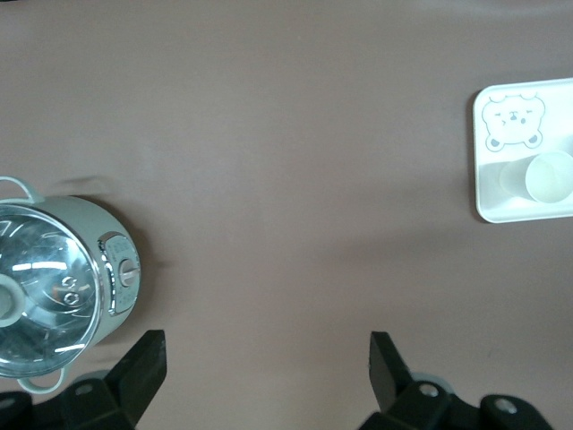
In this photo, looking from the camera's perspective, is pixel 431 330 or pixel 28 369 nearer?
pixel 28 369

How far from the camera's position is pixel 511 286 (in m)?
0.595

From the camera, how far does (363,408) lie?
2.038 ft

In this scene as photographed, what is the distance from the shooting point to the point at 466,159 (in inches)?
22.57

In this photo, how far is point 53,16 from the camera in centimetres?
55.5

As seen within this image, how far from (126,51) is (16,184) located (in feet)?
0.951

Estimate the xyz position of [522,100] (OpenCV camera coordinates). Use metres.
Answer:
(0.379, -0.192, 0.560)

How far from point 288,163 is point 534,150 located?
1.338ft

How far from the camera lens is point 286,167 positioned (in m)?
0.578

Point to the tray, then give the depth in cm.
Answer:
(519,211), 57.5 cm

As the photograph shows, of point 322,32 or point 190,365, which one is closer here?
point 322,32

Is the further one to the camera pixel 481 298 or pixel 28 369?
pixel 481 298

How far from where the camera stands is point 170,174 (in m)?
0.581

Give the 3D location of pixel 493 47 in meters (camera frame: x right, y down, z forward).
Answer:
(0.330, -0.277, 0.554)

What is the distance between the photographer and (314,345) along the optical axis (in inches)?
24.00

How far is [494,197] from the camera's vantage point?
1.886 feet

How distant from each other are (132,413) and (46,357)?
0.484 m

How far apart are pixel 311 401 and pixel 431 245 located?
1.149 feet
